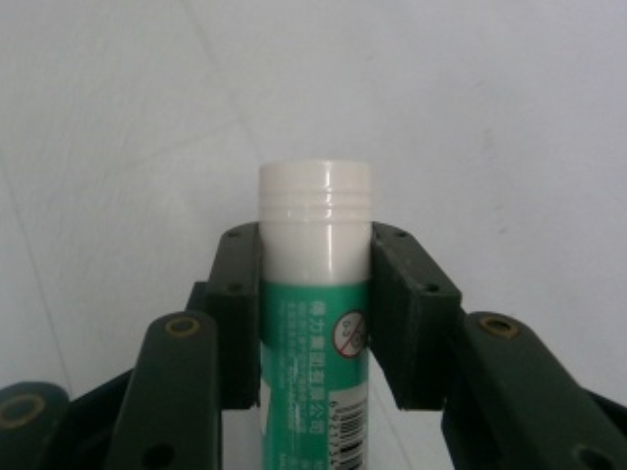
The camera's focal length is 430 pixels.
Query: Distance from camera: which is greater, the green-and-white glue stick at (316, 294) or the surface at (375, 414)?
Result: the surface at (375, 414)
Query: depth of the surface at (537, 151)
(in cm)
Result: about 17.7 cm
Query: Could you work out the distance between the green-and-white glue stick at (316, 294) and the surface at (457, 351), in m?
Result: about 0.029 m
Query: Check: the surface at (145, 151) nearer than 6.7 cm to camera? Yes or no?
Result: no
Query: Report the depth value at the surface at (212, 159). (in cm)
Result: about 16.3 cm
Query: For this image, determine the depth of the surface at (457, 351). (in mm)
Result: about 73 mm
